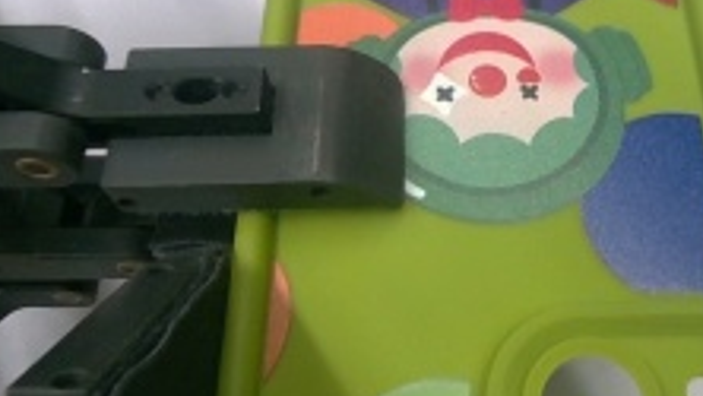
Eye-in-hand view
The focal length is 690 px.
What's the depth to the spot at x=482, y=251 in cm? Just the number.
9
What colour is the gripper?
The gripper is black.
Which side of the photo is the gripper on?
The left side.
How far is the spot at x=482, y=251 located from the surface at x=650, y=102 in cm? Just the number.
3
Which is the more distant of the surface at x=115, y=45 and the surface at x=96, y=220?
surface at x=115, y=45
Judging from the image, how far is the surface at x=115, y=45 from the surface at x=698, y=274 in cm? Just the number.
21
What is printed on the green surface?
It has a cartoon clown face and coloured circles.
